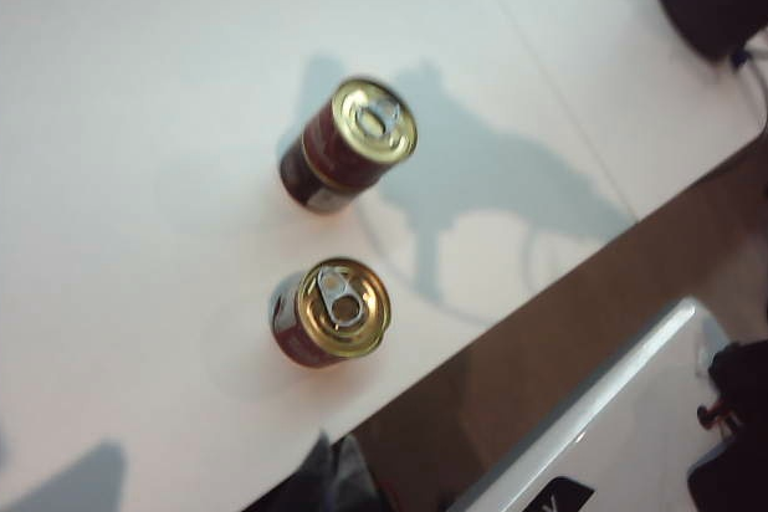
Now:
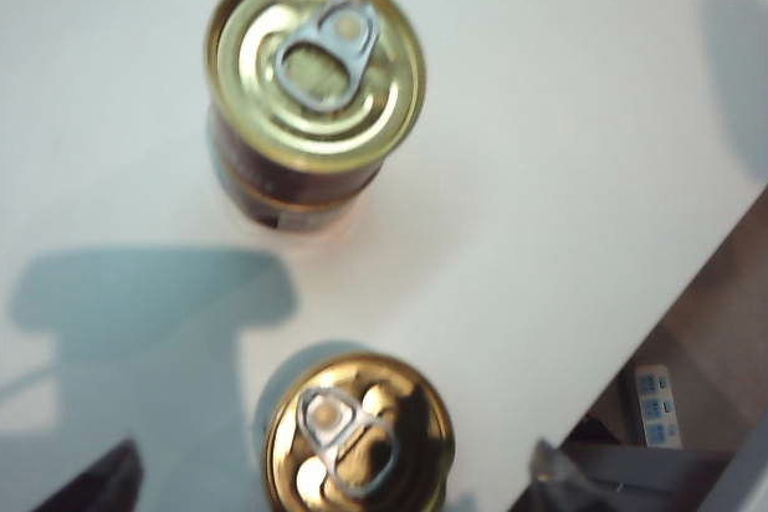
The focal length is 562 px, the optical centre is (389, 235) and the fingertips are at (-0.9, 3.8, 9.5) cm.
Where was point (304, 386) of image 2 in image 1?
[322, 266]
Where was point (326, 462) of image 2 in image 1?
[327, 305]
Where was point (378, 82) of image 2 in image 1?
[395, 134]
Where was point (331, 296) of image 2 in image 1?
[324, 250]
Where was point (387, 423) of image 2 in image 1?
[359, 298]
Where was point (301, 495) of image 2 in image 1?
[309, 318]
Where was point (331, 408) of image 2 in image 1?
[334, 281]
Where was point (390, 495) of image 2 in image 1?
[355, 332]
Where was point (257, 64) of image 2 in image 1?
[350, 111]
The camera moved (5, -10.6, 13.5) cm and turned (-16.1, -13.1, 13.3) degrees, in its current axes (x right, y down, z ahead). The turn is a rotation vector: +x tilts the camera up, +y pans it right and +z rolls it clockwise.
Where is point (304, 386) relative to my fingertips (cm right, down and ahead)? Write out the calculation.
In image 1: (322, 266)
Lens distortion: small
Without the rotation = (322, 266) rotated by (16.1, 13.1, -13.3) degrees = (441, 106)
Parallax in y = 106 - 386 = -280 px
Pixels from centre = 106 - 235 = -129 px
Depth = (focal length * move down - pixels from centre * move ahead) / parallax = (562 * (-10.6) - (-129) * 13.5) / (-280) = (-5957.2 - (-1741.5)) / (-280) = -4215.7 / (-280) = 15.1 cm
Right of the camera = (x - centre x) * depth / focal length = (304 - 389) * 15.1 / 562 = -2.3 cm
Down from the camera = (y - centre y) * depth / focal length = (386 - 235) * 15.1 / 562 = 4.1 cm
From the fingertips = (right, down, depth) - fingertips = (-2.3, 4.1, 15.1) - (-0.9, 3.8, 9.5) = (-1.4, 0.3, 5.6) cm
Between the fingers? no
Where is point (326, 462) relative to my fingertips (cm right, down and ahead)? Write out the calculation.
In image 1: (327, 305)
Lens distortion: small
Without the rotation = (327, 305) rotated by (16.1, 13.1, -13.3) degrees = (455, 144)
Parallax in y = 144 - 462 = -318 px
Pixels from centre = 144 - 235 = -91 px
Depth = (focal length * move down - pixels from centre * move ahead) / parallax = (562 * (-10.6) - (-91) * 13.5) / (-318) = (-5957.2 - (-1228.5)) / (-318) = -4728.7 / (-318) = 14.9 cm
Right of the camera = (x - centre x) * depth / focal length = (326 - 389) * 14.9 / 562 = -1.7 cm
Down from the camera = (y - centre y) * depth / focal length = (462 - 235) * 14.9 / 562 = 6.0 cm
From the fingertips = (right, down, depth) - fingertips = (-1.7, 6.0, 14.9) - (-0.9, 3.8, 9.5) = (-0.8, 2.2, 5.4) cm
Between the fingers? no
